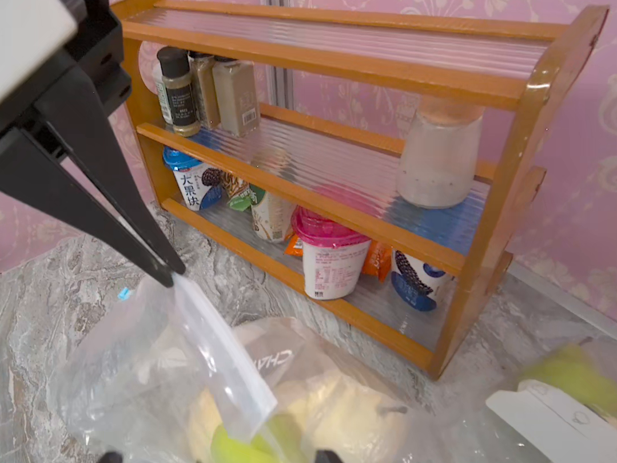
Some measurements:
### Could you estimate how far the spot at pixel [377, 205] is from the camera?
42 cm

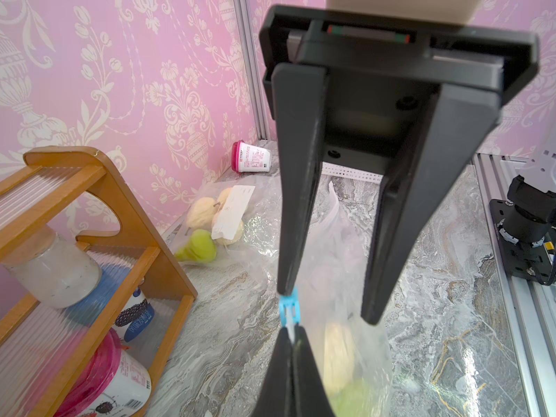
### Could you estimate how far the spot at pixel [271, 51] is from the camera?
10 cm

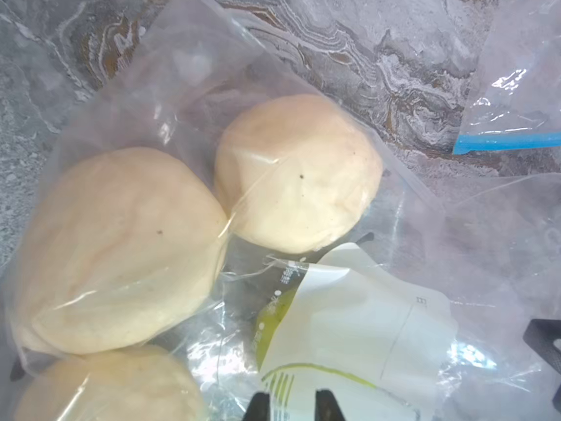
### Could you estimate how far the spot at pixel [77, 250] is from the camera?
12 cm

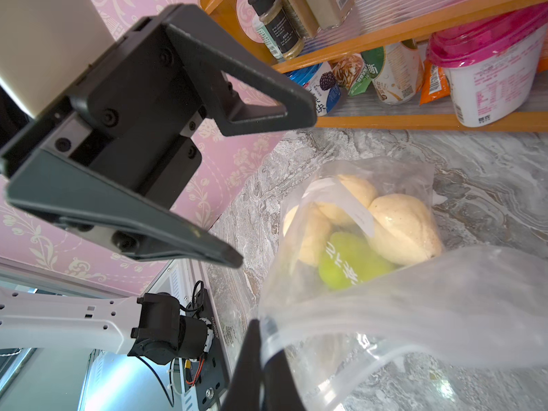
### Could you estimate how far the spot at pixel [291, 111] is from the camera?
11 cm

